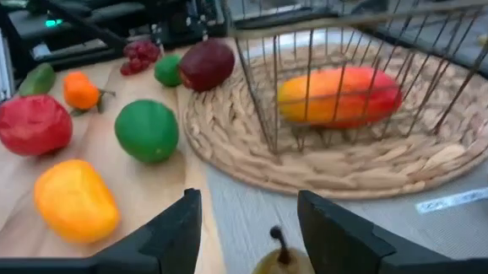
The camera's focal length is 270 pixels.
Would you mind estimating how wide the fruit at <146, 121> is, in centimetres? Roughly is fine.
7 cm, roughly.

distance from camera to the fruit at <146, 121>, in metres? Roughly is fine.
About 0.28 m.

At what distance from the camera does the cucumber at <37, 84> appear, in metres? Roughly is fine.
I'd estimate 0.51 m.

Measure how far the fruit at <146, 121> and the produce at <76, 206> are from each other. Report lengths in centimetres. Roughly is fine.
About 11 cm apart.

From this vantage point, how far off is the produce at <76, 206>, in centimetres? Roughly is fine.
21 cm from the camera.

